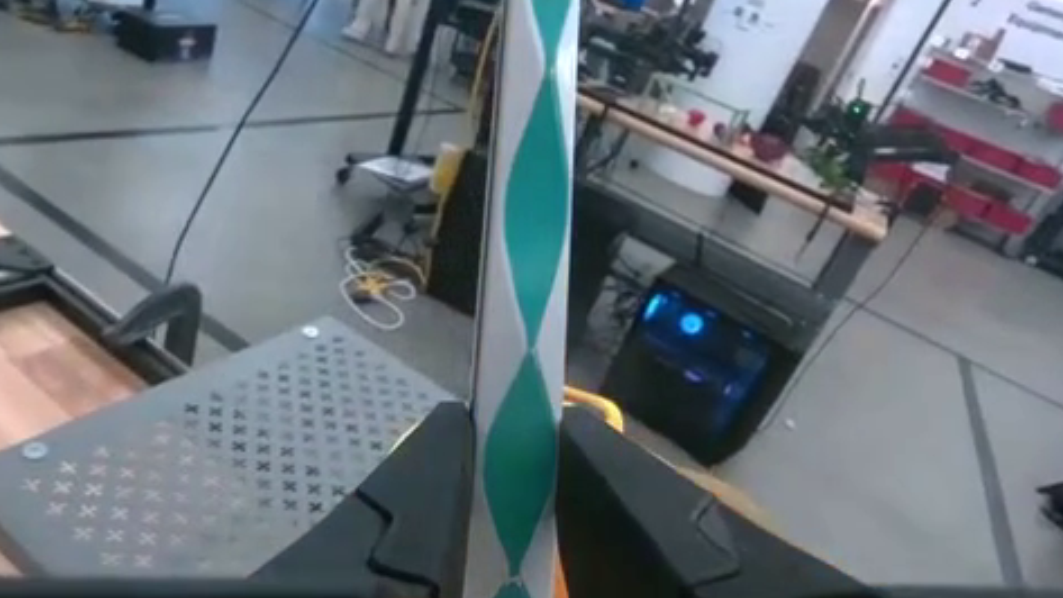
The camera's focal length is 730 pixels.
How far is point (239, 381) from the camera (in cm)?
38.1
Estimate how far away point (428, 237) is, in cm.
304.5
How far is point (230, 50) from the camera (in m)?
4.982
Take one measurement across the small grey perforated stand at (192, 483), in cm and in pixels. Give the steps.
True size ≈ 23.2 cm
Edges: (10, 561), (432, 383)
Apparent size = √((432 - 10)² + (561 - 383)²) = 458 px
